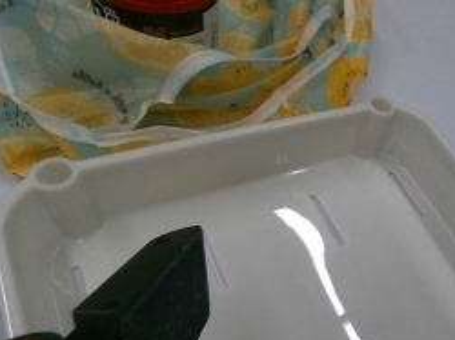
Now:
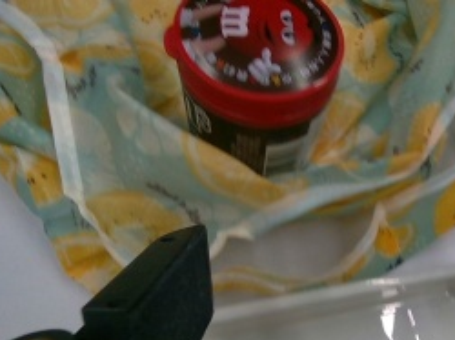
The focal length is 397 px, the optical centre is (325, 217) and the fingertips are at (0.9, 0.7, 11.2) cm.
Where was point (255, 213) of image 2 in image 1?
[169, 76]
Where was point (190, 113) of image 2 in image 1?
[98, 11]
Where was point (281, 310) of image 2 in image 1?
[203, 148]
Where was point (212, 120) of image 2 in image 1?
[118, 15]
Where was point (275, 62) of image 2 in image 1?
out of view
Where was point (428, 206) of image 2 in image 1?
[318, 87]
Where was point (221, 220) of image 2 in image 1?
[142, 97]
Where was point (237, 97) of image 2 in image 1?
out of view
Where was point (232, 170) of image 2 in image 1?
[142, 37]
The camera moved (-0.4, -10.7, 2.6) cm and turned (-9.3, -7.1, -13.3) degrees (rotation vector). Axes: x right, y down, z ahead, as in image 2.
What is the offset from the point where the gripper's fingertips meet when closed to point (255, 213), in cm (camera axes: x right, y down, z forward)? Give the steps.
In image 1: (169, 76)
Lens distortion: small
Corrected for the turn = (169, 76) rotated by (9.3, 7.1, 13.3) degrees = (258, -23)
Shift in y = -23 - 213 = -236 px
Pixels from centre = -23 - 217 = -240 px
Depth = (focal length × move down - pixels from centre × move ahead) / shift = (397 × (-10.7) - (-240) × 2.6) / (-236) = (-4247.9 - (-624)) / (-236) = -3623.9 / (-236) = 15.4 cm
Right of the camera = (x - centre x) × depth / focal length = (255 - 325) × 15.4 / 397 = -2.7 cm
Down from the camera = (y - centre y) × depth / focal length = (213 - 217) × 15.4 / 397 = -0.2 cm
From the fingertips = (right, down, depth) - fingertips = (-2.7, -0.2, 15.4) - (0.9, 0.7, 11.2) = (-3.6, -0.9, 4.2) cm
Between the fingers? no
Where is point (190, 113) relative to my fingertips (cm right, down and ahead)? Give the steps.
In image 1: (98, 11)
Lens distortion: small
Corrected for the turn = (98, 11) rotated by (9.3, 7.1, 13.3) degrees = (200, -110)
Shift in y = -110 - 113 = -223 px
Pixels from centre = -110 - 217 = -327 px
Depth = (focal length × move down - pixels from centre × move ahead) / shift = (397 × (-10.7) - (-327) × 2.6) / (-223) = (-4247.9 - (-850.2)) / (-223) = -3397.7 / (-223) = 15.2 cm
Right of the camera = (x - centre x) × depth / focal length = (190 - 325) × 15.2 / 397 = -5.2 cm
Down from the camera = (y - centre y) × depth / focal length = (113 - 217) × 15.2 / 397 = -4.0 cm
From the fingertips = (right, down, depth) - fingertips = (-5.2, -4.0, 15.2) - (0.9, 0.7, 11.2) = (-6.1, -4.7, 4.0) cm
Between the fingers? no
